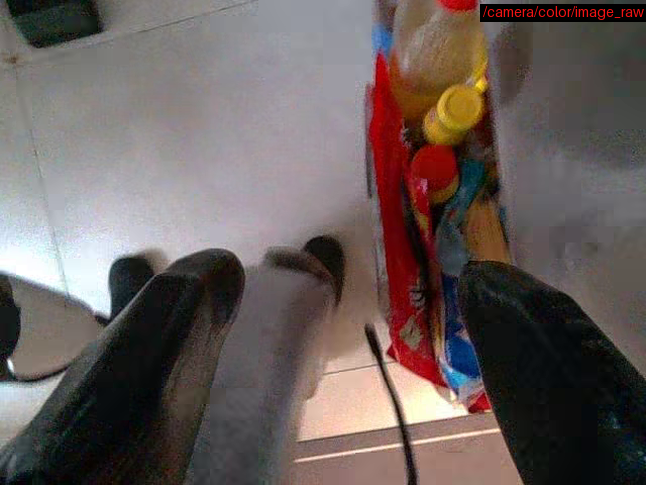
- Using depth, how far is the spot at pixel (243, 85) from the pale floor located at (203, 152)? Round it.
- About 0.12 m.
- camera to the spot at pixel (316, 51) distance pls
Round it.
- About 0.59 m.
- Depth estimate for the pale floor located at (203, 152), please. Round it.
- About 0.62 m.
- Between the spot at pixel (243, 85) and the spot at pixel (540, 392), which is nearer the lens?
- The spot at pixel (540, 392).
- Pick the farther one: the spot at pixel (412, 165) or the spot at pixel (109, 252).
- The spot at pixel (109, 252).
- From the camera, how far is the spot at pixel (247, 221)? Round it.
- About 0.63 m.
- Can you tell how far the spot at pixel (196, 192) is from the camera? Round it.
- About 0.63 m.
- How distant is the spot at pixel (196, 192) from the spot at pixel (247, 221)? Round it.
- About 0.09 m.
